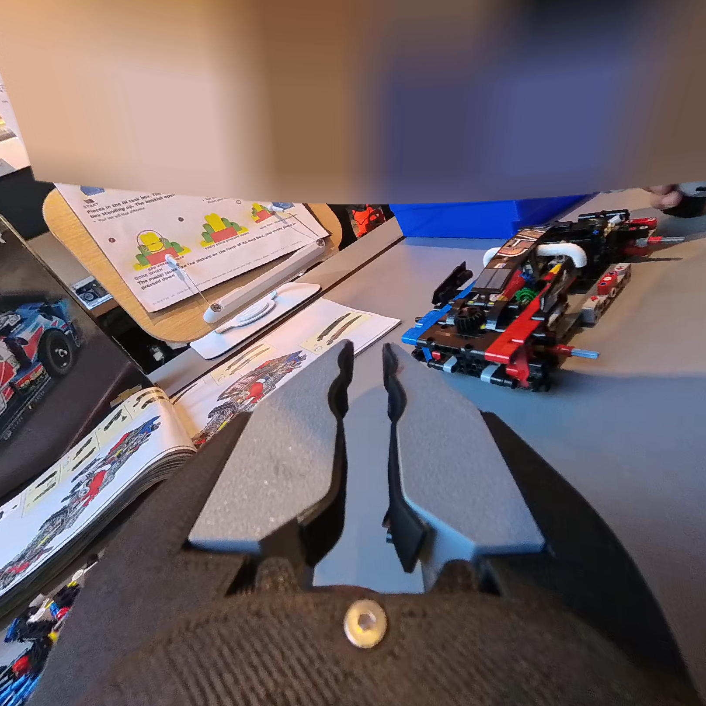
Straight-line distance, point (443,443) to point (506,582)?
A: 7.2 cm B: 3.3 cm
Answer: B
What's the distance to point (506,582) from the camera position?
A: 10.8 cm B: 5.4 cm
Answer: B
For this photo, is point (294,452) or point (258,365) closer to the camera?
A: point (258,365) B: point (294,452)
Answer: B
